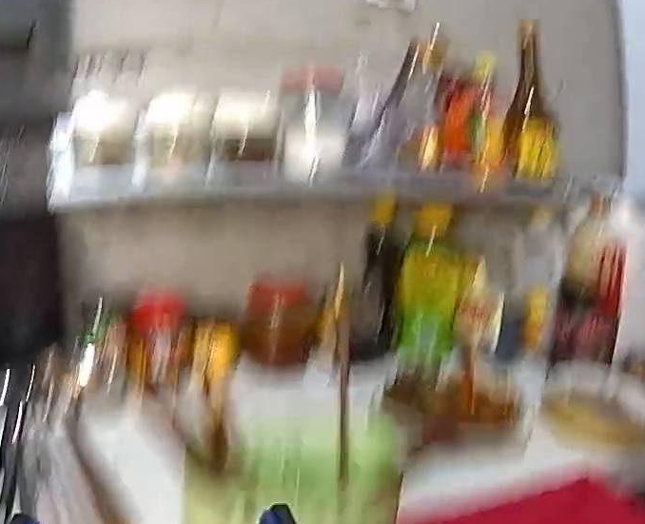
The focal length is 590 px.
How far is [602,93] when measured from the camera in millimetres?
1093

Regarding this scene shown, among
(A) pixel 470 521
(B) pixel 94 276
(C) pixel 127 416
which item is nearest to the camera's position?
(A) pixel 470 521

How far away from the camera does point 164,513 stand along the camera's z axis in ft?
1.610

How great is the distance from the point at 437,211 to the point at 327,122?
24.3 centimetres

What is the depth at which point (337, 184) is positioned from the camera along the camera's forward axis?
760 mm

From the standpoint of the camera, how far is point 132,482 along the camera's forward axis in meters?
0.536

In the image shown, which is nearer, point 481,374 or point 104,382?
point 104,382

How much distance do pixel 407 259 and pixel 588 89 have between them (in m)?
0.570

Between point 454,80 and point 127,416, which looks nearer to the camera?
point 127,416

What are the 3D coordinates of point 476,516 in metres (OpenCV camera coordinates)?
(0.162, 0.233, 0.523)

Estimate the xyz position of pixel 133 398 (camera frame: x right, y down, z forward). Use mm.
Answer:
(-245, 178, 721)

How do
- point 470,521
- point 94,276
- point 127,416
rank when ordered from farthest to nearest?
point 94,276 → point 127,416 → point 470,521

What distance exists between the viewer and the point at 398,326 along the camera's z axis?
94.2cm

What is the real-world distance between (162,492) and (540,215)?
2.541 ft

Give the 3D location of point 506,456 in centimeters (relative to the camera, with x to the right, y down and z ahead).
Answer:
(23.0, 21.3, 65.2)

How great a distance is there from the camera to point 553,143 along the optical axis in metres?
0.892

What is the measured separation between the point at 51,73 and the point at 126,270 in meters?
0.303

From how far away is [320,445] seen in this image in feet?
1.320

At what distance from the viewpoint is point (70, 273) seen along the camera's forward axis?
0.774 metres

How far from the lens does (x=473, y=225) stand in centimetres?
95.6

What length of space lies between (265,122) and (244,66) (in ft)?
0.442

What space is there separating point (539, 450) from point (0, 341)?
749mm
